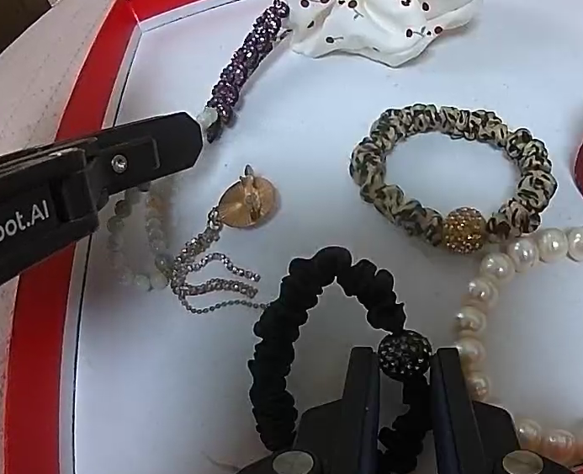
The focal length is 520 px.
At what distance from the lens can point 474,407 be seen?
9.1 centimetres

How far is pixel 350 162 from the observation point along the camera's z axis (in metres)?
0.169

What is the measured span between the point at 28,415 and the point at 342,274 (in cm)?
10.8

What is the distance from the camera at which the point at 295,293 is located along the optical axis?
13.8cm

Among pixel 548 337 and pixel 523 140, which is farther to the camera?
pixel 523 140

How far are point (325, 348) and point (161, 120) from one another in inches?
3.40

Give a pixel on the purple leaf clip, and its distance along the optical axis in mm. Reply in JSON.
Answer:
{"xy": [247, 61], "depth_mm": 203}

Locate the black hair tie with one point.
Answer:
(281, 322)

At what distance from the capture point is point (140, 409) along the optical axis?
15.0 cm

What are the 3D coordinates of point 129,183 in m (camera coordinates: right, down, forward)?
(-0.047, -0.015, 0.144)

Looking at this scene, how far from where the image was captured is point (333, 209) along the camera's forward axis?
165mm

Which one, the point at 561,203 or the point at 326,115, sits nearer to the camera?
the point at 561,203

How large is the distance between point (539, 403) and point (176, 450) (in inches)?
4.00

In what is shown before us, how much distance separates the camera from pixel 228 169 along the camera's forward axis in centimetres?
18.9

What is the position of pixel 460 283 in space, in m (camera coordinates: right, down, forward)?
(0.047, 0.013, 0.138)

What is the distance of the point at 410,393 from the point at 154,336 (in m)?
0.085

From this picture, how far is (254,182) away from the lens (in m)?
0.172

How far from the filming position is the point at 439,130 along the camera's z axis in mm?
167

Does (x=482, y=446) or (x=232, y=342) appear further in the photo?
(x=232, y=342)
